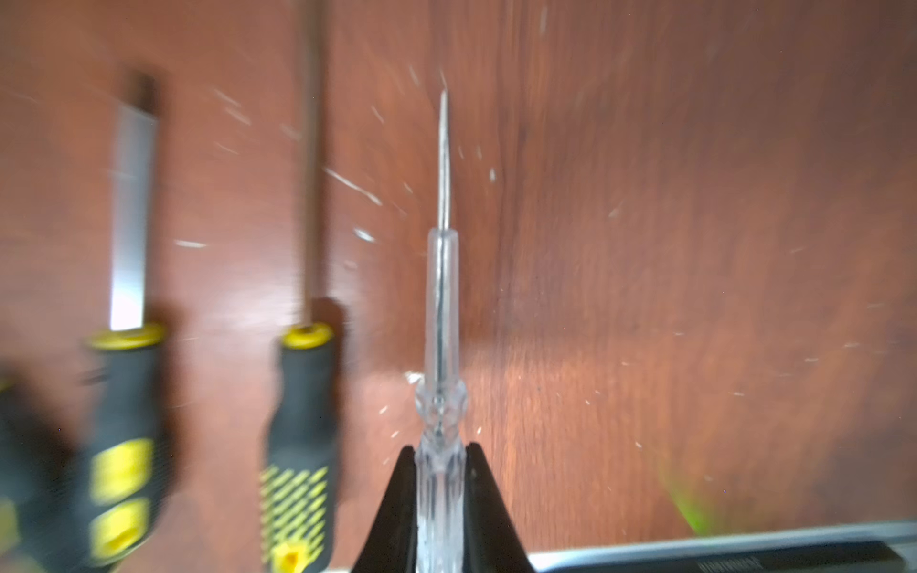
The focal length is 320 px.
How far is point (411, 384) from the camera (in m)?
0.13
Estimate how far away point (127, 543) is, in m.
0.12
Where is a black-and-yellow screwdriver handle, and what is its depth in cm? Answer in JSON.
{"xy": [301, 456], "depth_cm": 10.9}
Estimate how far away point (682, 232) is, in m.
0.12
